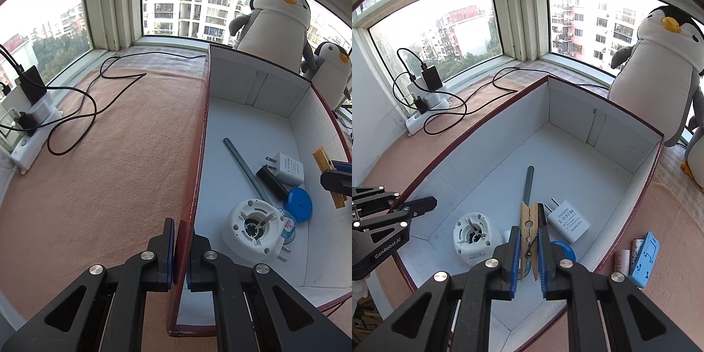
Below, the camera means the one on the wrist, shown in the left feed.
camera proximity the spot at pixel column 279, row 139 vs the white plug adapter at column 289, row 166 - the white plug adapter at column 289, row 166
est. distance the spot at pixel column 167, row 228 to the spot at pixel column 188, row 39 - 0.527 metres
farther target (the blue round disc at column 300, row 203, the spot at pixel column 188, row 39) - the spot at pixel column 188, row 39
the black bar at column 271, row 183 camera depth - 0.189 metres
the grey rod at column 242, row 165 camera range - 0.209 metres
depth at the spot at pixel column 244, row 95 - 0.254 metres
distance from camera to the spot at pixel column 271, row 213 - 0.135 metres
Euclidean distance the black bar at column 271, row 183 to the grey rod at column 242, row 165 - 0.047 metres
